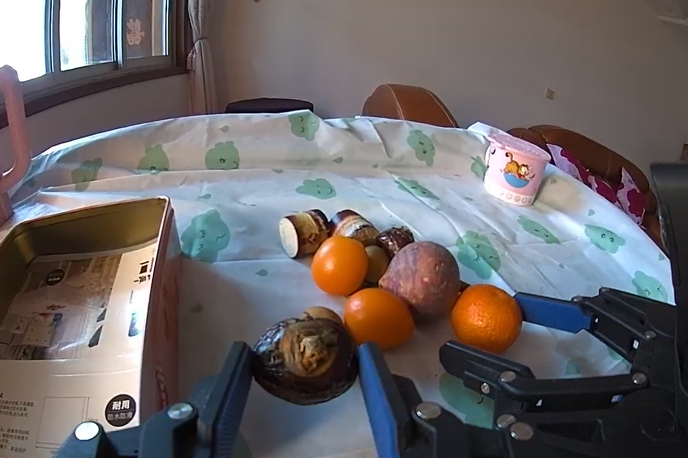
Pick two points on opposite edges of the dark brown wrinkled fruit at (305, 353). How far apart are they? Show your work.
Real span: about 3.2 cm
Endpoints: (305, 319), (305, 404)
Span in pixels = 404 - 319 = 85 px
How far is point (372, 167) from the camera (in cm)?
40.5
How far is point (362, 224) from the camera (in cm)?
22.9
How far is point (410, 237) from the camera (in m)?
0.22
